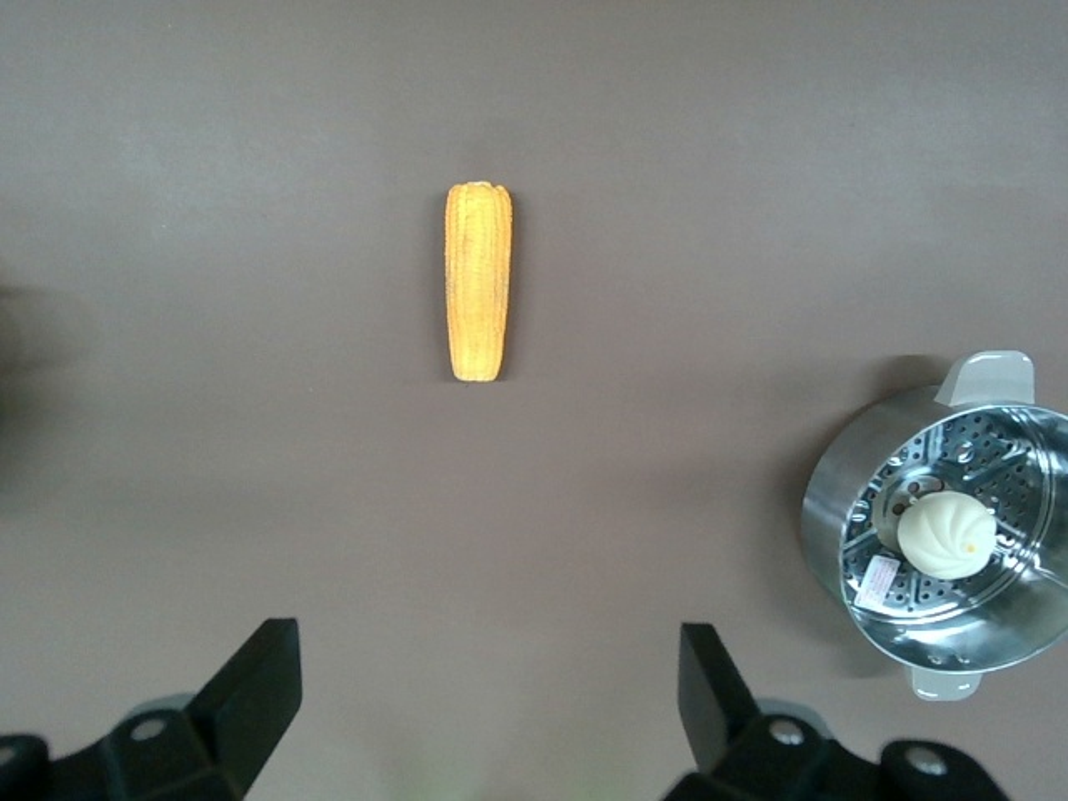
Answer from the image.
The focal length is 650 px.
[INFO] the corn width (real): 4.8 cm
[INFO] the corn measured length: 15.3 cm
[INFO] front-most of the corn, the pot: The corn
[INFO] line length the pot at pixel x=973, y=434 to the corn at pixel x=476, y=207: 48.2 cm
